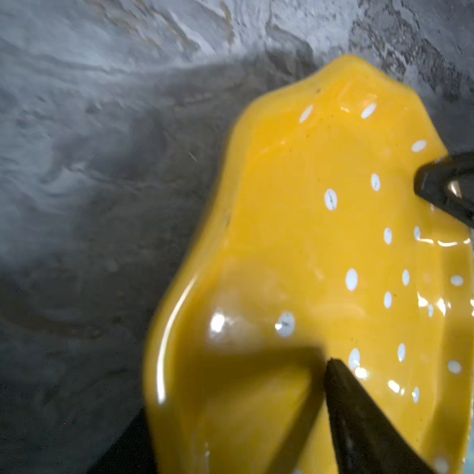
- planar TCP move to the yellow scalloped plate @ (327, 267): right by 1.1 inches and up by 1.0 inches
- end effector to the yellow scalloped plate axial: 1.1 inches
